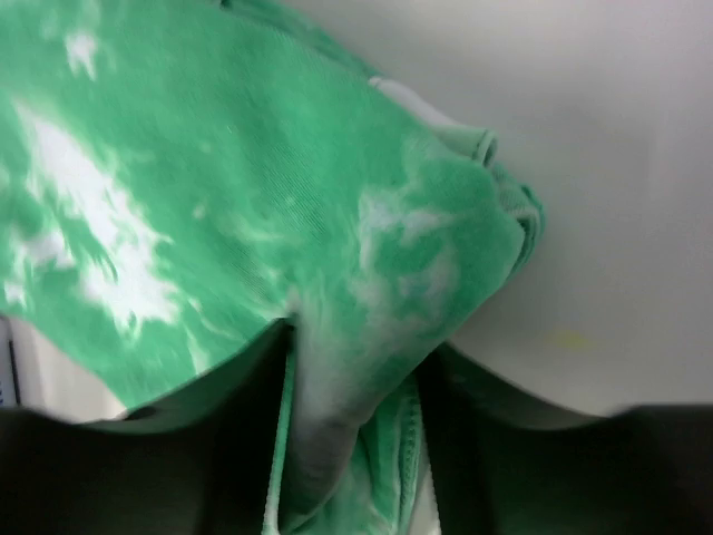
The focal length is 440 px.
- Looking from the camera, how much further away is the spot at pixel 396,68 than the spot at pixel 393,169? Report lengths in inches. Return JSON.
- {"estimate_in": 0.9}
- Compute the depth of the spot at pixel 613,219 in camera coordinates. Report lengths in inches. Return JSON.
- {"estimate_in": 4.6}
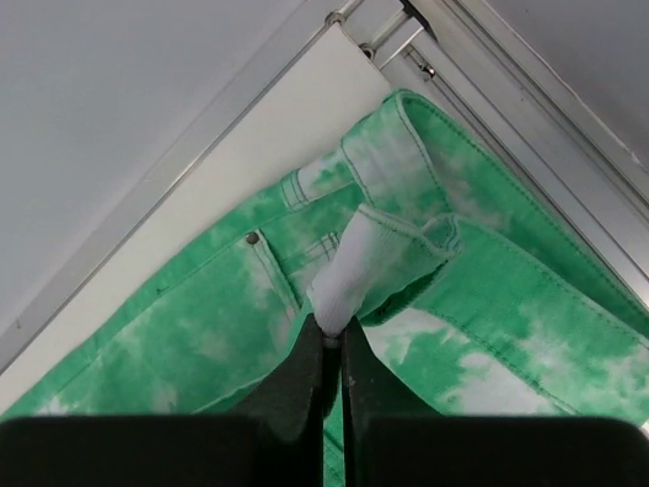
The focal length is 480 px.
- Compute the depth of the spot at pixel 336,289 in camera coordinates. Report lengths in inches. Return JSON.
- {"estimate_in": 5.1}
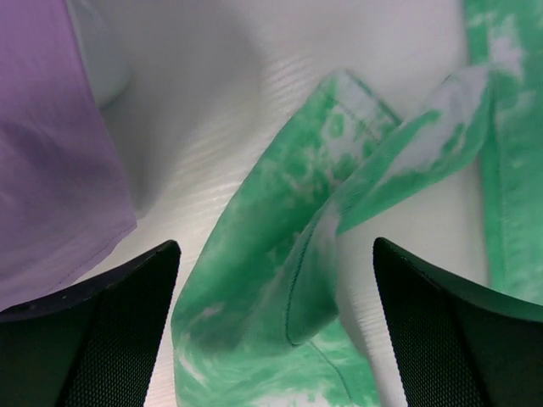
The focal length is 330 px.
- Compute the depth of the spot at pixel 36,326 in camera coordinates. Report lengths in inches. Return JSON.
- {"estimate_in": 2.4}
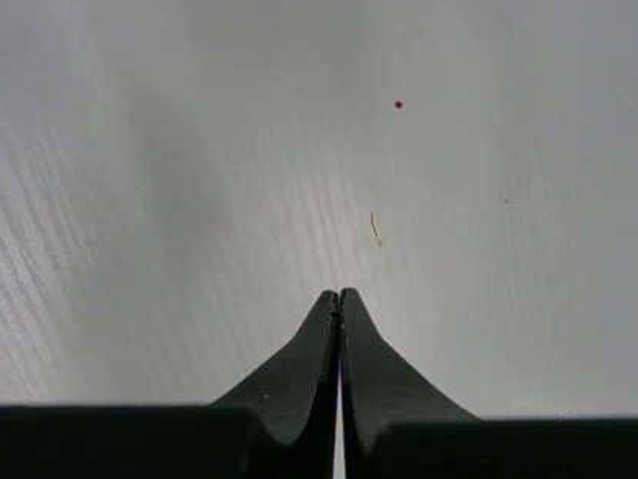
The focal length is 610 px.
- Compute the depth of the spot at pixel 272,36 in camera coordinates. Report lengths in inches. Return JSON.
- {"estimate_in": 7.5}
